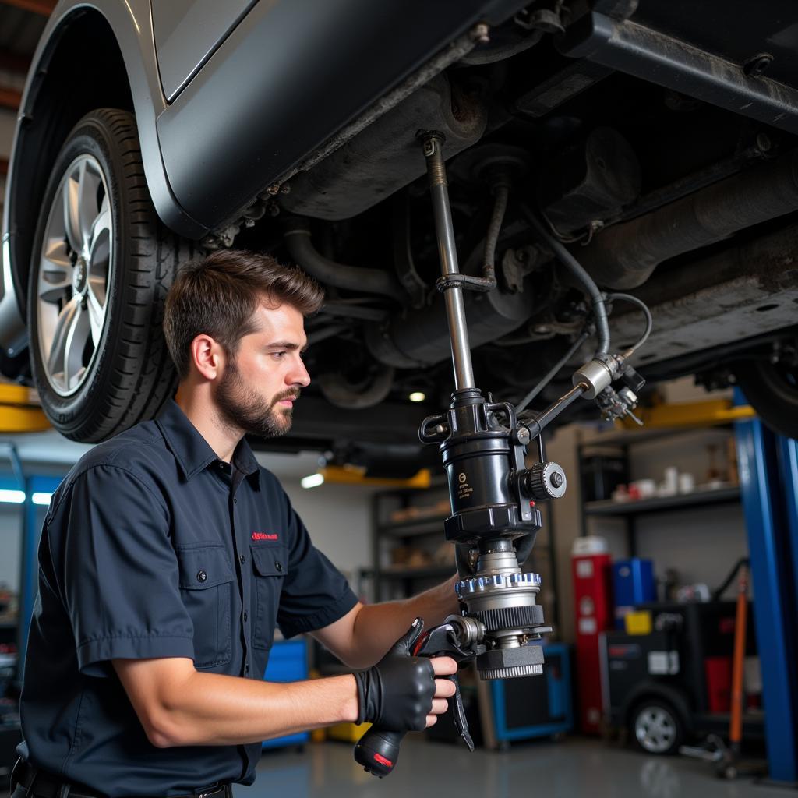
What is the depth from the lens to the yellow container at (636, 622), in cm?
663.3
